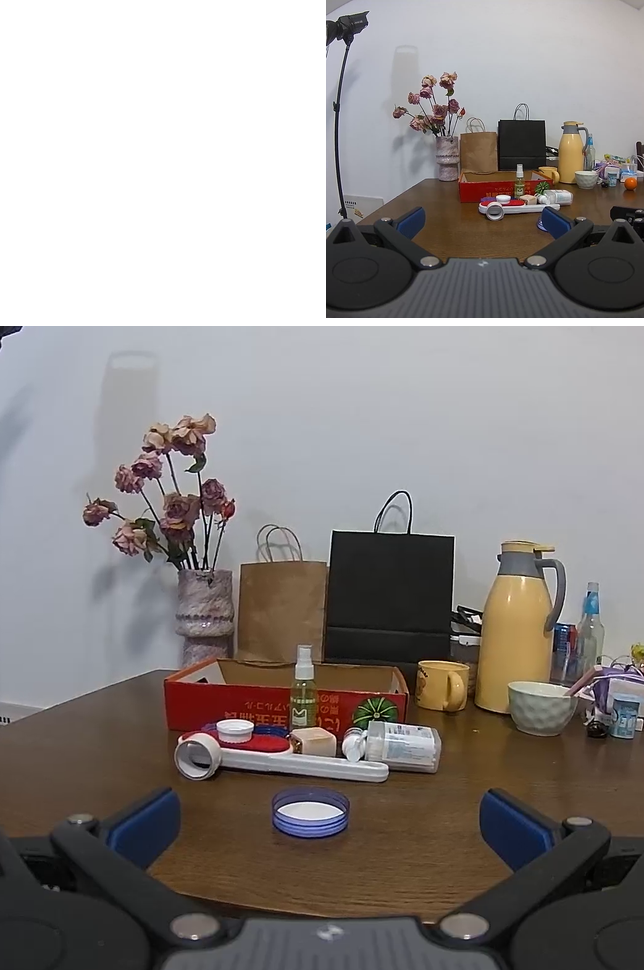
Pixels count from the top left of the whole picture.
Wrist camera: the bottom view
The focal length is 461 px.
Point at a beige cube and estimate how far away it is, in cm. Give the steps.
Position in the image: (312, 742)
Endpoints: (291, 738), (336, 743)
Size in pixels = √((336 − 291)² + (743 − 738)²) = 45 px
True size ≈ 5.3 cm
Distance = focal length × true size / size in pixels = 461 × 5.3 / 45 = 54.3 cm
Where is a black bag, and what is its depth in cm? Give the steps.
Position in the image: (389, 595)
Endpoints: (328, 585), (451, 591)
Size in pixels = √((451 − 328)² + (591 − 585)²) = 123 px
True size ≈ 25.1 cm
Distance = focal length × true size / size in pixels = 461 × 25.1 / 123 = 94.1 cm
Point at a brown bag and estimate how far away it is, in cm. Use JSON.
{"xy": [282, 608], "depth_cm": 98.7}
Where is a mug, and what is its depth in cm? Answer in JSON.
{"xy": [441, 683], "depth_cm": 78.8}
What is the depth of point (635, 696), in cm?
67.1
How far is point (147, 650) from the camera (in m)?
1.125
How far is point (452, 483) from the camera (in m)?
0.947
